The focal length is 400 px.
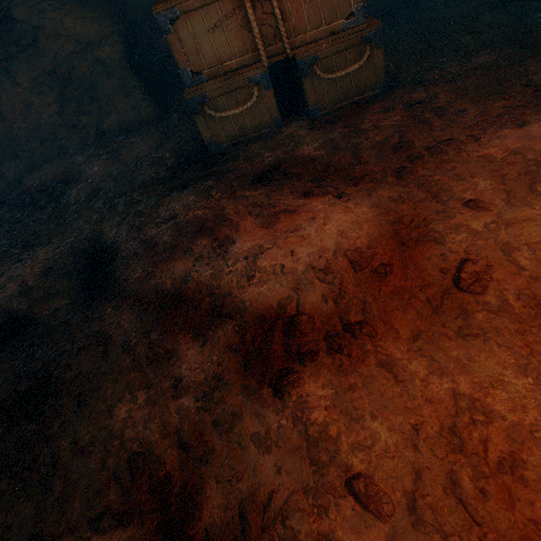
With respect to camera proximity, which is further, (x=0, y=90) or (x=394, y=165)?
(x=0, y=90)

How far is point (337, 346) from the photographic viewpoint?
8.66 feet

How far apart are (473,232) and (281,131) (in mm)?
2537

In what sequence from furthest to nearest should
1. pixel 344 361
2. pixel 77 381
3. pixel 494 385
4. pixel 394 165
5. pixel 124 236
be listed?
1. pixel 124 236
2. pixel 394 165
3. pixel 77 381
4. pixel 344 361
5. pixel 494 385

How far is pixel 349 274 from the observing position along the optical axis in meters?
2.96

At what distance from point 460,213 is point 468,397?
1428 mm

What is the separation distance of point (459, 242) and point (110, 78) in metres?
5.74

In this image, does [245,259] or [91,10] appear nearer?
[245,259]

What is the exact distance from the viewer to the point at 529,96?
3799 mm

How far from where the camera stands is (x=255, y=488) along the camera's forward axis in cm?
219

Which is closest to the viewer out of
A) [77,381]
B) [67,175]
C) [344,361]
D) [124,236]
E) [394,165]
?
[344,361]

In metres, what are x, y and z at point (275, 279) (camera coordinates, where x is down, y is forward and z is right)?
(0.05, 3.08, 0.03)

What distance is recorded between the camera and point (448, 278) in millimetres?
2739

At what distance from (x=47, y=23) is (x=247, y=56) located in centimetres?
422

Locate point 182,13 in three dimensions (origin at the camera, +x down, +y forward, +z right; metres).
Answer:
(-2.54, 3.65, -0.87)

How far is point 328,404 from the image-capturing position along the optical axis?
235cm

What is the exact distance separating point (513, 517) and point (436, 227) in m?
1.79

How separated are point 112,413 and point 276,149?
2.99m

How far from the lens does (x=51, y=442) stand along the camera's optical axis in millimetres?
2723

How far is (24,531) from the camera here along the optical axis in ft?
7.66

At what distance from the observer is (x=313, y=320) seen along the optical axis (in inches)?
112

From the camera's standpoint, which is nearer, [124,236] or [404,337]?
[404,337]

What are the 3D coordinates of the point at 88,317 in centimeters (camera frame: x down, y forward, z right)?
(39, 352, -159)
